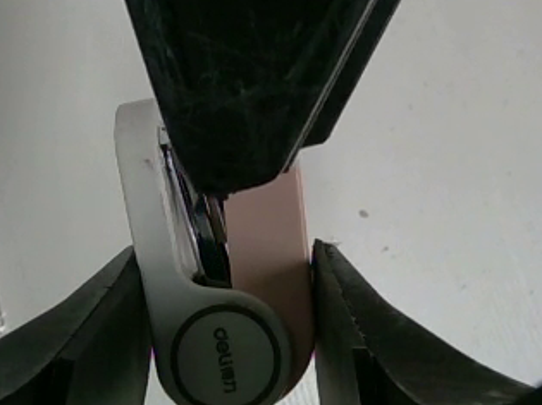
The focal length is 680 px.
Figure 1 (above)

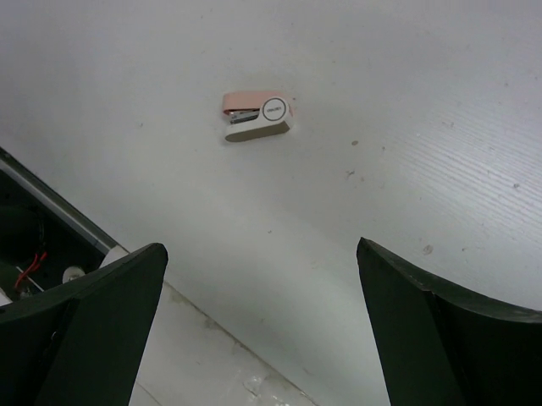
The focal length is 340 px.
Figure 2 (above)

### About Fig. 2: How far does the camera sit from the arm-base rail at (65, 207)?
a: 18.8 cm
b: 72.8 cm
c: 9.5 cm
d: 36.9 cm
d

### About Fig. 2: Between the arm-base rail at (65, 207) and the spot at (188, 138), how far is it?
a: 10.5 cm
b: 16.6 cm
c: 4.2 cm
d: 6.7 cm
b

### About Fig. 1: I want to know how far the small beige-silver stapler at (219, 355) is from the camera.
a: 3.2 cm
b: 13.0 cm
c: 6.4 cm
b

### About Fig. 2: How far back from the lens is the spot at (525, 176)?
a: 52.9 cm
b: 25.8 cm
b

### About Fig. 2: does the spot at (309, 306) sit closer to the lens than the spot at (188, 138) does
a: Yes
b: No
a

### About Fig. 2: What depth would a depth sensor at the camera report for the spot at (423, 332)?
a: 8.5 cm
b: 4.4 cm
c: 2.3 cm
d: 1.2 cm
a

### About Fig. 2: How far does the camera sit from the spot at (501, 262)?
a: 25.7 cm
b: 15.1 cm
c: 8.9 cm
a

